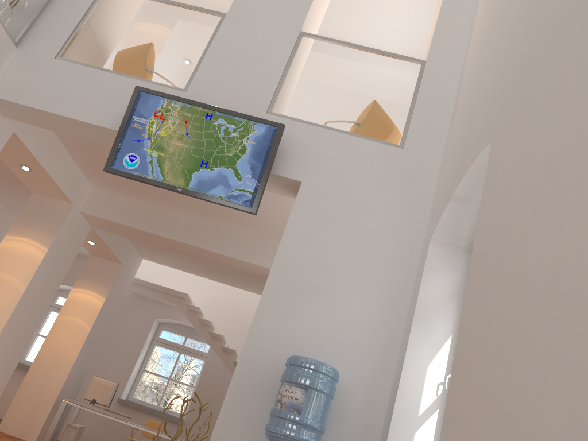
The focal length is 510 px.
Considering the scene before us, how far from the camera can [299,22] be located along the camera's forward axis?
525 centimetres

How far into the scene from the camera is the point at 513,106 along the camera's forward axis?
2413mm

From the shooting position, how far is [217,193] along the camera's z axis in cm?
427

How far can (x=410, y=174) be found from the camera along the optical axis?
14.6ft

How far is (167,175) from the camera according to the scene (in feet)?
14.2

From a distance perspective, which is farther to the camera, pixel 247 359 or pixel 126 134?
pixel 126 134

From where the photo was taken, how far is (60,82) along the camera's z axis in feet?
16.0

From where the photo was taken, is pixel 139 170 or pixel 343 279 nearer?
pixel 343 279

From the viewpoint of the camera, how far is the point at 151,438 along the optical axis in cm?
893

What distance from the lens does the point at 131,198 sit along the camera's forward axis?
7.09 meters

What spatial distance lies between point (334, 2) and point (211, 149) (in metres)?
4.40

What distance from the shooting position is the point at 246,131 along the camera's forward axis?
4364mm

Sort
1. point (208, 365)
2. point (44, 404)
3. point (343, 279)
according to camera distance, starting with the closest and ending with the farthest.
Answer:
point (343, 279) < point (44, 404) < point (208, 365)

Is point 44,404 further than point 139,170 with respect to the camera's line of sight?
Yes

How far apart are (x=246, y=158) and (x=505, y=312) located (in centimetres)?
297

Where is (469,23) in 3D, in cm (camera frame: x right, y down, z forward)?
(182, -204, 526)

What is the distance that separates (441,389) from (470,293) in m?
1.43

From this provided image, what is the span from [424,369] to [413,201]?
58.4 inches

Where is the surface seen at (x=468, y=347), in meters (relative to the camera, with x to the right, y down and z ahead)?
(0.69, 0.50, 2.01)

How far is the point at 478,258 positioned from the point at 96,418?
927 centimetres

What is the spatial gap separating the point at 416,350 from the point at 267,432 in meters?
1.13

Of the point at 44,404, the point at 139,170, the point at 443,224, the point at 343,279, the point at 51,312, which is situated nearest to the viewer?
the point at 443,224

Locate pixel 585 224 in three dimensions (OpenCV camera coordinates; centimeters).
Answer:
(73, 1, 128)
